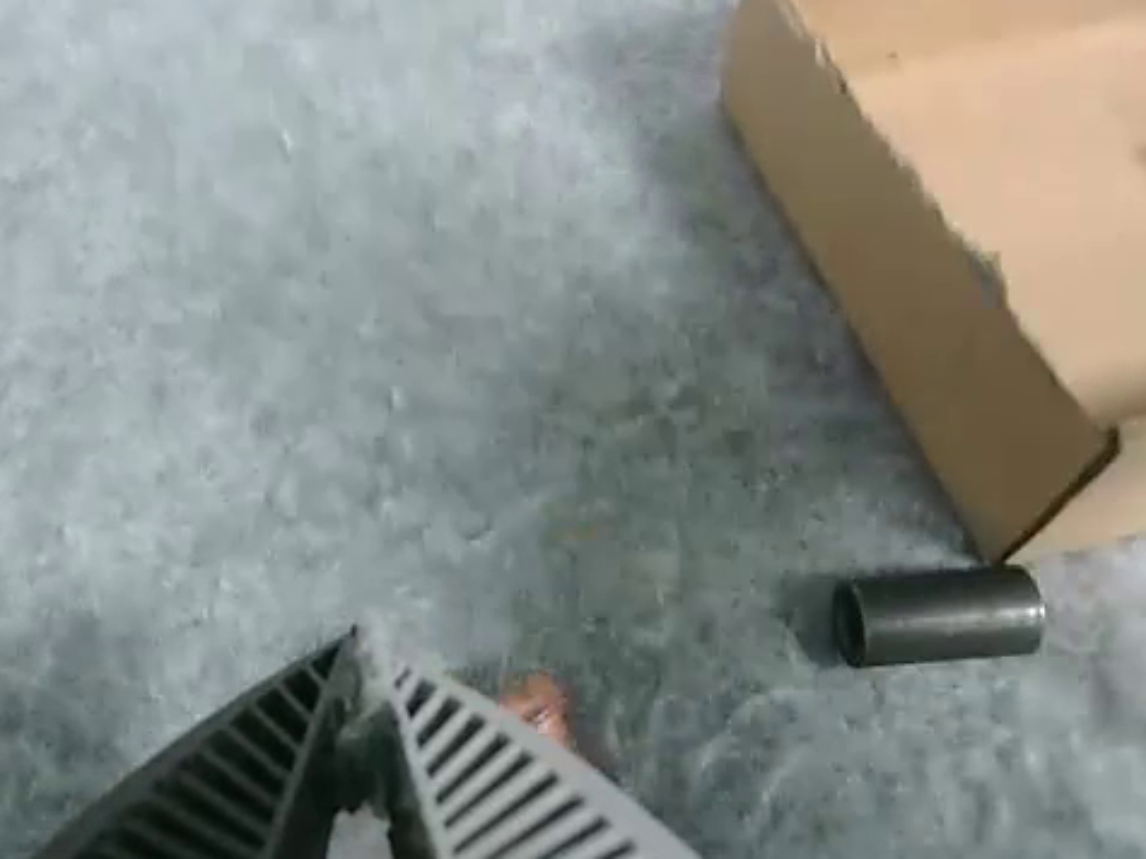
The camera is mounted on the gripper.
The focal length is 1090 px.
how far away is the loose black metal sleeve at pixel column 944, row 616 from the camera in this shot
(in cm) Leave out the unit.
20.5
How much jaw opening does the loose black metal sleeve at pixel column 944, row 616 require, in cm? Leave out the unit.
1.7
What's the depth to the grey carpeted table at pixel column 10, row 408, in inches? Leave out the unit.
10.0
